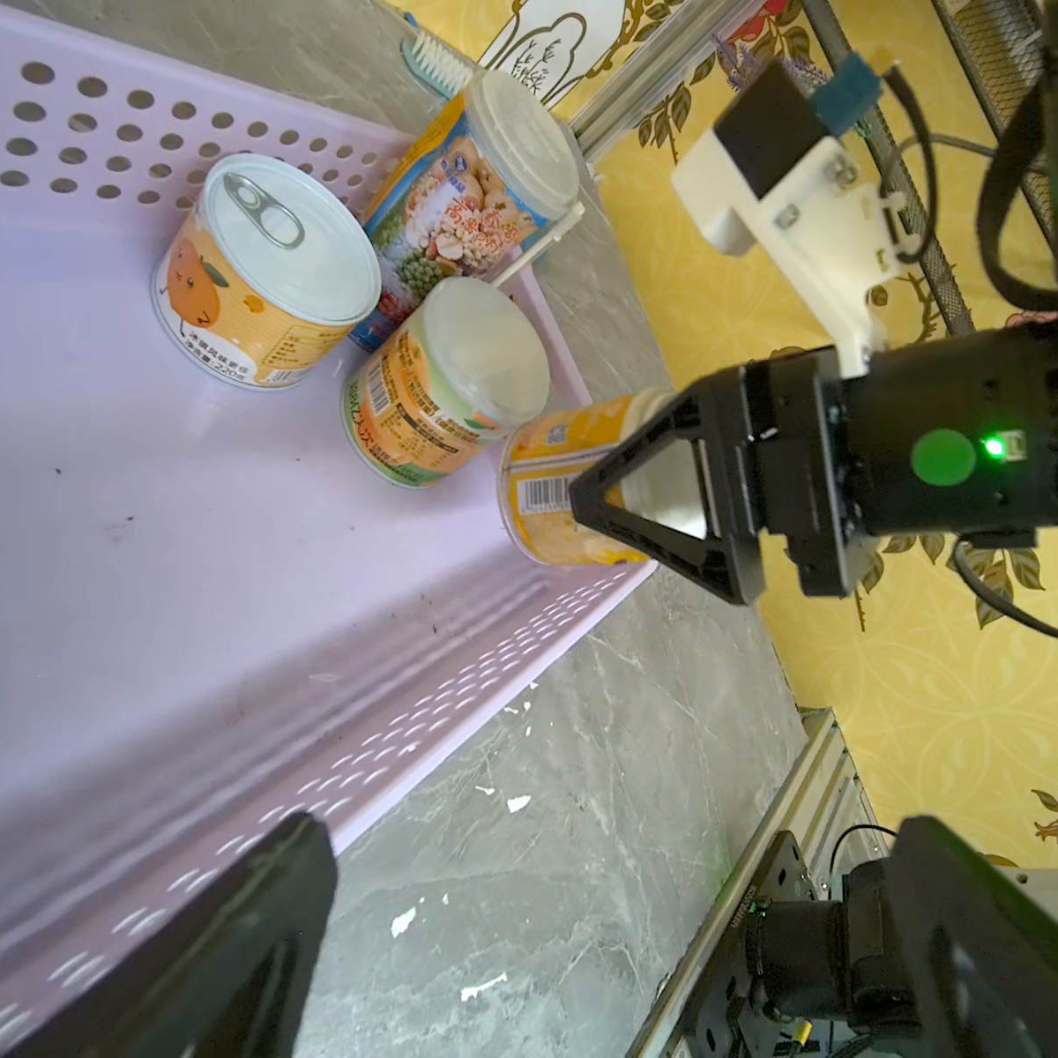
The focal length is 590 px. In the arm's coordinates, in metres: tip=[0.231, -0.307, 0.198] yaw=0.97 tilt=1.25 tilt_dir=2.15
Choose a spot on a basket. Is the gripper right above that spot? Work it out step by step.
Basket: pixel (118, 629)
Spot straight below the gripper: (173, 899)
Offset right in the picture ≈ -0.046 m
Offset up in the picture ≈ 0.076 m
Picture right, in the arm's axes = (cos(yaw), sin(yaw)) = (cos(0.97), sin(0.97)) = (0.565, 0.825)
Picture up, in the arm's axes = (-sin(yaw), cos(yaw)) = (-0.825, 0.565)
Move = offset right × picture right + offset up × picture up = -0.046 × (0.565, 0.825) + 0.076 × (-0.825, 0.565) = (-0.089, 0.005) m
New position = tip + move = (0.231, -0.307) + (-0.089, 0.005) = (0.142, -0.302) m
Distance to move = √((-0.089)² + 0.005²) = 0.089 m
Lined up (within 0.02 m)? 0.089 ≥ 0.02, so no
